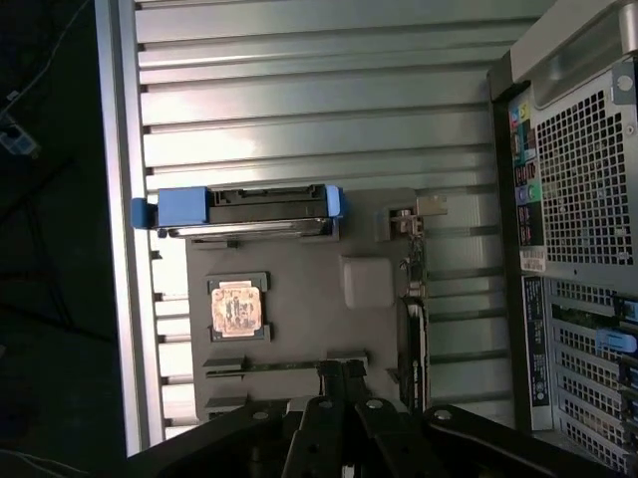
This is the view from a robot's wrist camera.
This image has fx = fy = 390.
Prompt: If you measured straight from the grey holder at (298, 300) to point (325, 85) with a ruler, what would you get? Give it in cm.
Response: approx 20 cm

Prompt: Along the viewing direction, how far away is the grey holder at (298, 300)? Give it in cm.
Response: Roughly 36 cm from the viewpoint.

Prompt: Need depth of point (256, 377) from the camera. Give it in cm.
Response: Its depth is about 36 cm.

